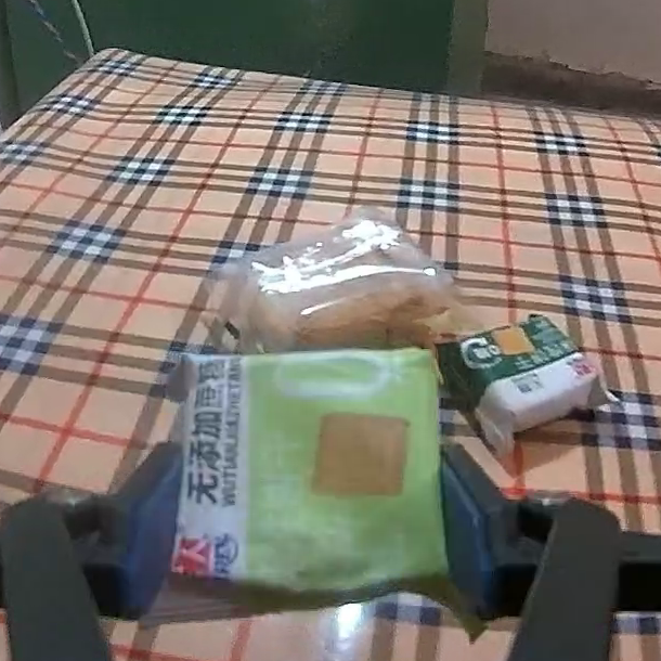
[request] Could a parallel gripper set to 90 mm close around the small green packet at (308, 489)? Answer yes or no.
[reply] yes
[request] Let me know the depth of the small green packet at (308, 489). [millimeters]
[reply] 118
